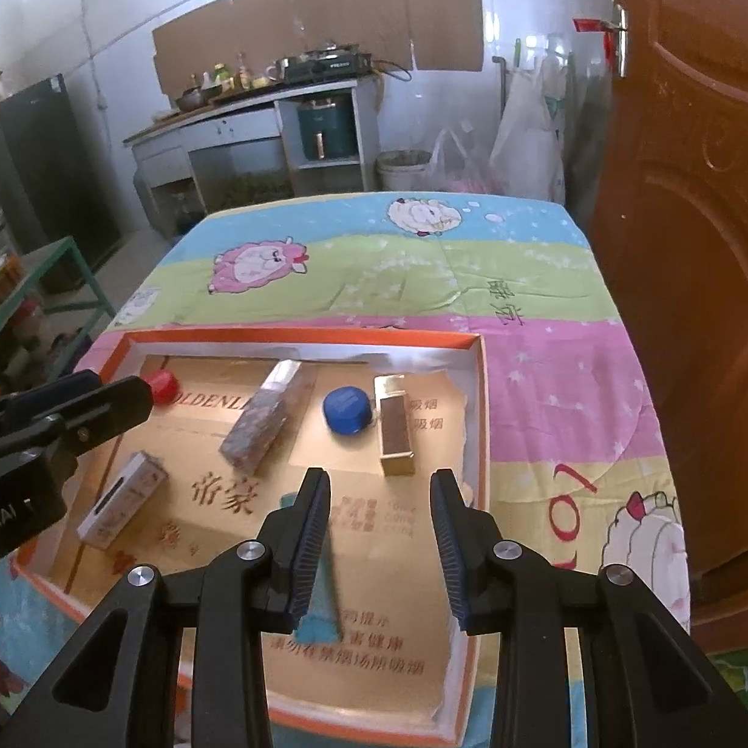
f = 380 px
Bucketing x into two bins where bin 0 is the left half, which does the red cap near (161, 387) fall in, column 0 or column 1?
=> Column 0.
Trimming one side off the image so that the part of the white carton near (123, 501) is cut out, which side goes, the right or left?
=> Left.
